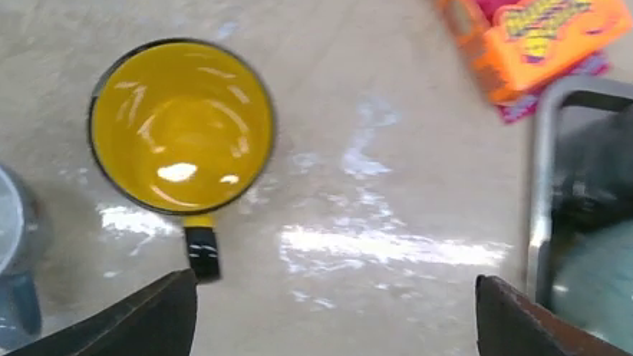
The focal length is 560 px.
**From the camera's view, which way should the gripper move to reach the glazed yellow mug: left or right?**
left

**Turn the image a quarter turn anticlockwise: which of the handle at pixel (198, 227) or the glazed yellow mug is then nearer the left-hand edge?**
the glazed yellow mug

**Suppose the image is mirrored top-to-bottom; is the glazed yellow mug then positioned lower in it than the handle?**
yes

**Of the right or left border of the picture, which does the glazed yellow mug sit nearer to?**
left

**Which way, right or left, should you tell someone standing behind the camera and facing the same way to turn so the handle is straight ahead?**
left

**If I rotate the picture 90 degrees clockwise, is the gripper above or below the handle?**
below

